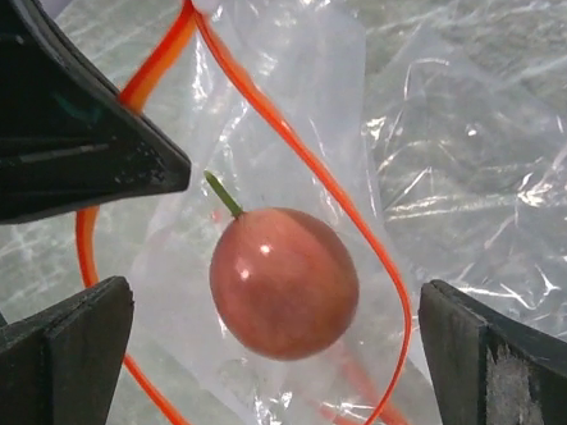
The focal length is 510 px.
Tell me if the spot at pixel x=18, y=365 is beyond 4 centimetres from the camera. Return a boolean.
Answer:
True
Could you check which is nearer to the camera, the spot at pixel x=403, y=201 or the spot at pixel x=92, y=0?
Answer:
The spot at pixel x=403, y=201.
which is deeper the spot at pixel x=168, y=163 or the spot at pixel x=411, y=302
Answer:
The spot at pixel x=411, y=302.
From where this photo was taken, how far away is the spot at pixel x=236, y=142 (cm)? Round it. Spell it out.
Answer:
Forty-one centimetres.
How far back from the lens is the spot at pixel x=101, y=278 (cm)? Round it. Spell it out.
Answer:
Forty-one centimetres.
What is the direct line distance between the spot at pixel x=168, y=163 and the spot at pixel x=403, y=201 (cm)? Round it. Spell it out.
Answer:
Twenty centimetres.
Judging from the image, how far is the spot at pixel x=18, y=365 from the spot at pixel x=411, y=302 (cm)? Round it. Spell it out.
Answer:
Twenty-seven centimetres.
